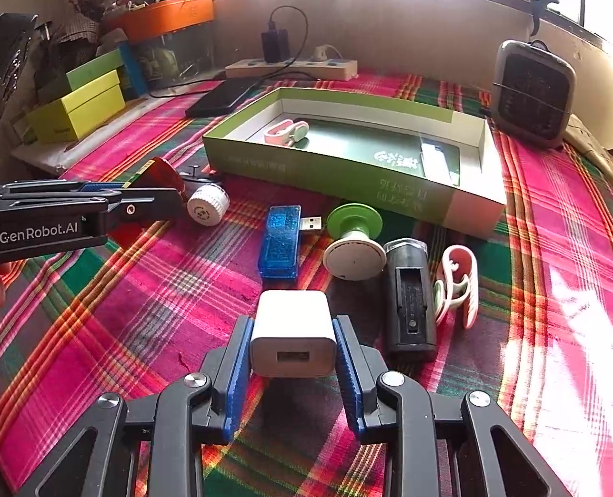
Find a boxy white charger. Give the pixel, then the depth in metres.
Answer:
(293, 333), 0.106 metres

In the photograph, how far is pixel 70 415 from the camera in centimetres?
10.9

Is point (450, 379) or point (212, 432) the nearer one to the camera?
point (212, 432)

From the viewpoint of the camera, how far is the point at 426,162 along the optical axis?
227mm

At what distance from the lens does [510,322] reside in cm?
13.9

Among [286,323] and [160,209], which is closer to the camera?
[286,323]

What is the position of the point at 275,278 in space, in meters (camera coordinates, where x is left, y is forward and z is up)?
(0.019, 0.173, -0.018)

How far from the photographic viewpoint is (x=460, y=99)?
15.43 inches

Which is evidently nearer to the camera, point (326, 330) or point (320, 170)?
point (326, 330)

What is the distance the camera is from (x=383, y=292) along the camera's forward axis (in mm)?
152

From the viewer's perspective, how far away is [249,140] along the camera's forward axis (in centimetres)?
29.1

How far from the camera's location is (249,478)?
98 mm

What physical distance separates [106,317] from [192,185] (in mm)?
117

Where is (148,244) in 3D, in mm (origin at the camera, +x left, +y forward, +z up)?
(120, 200, 3)

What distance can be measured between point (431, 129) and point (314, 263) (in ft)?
0.699

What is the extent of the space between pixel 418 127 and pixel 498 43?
33.9 cm

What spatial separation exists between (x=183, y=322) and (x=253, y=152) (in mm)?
138

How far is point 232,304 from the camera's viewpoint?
163 mm
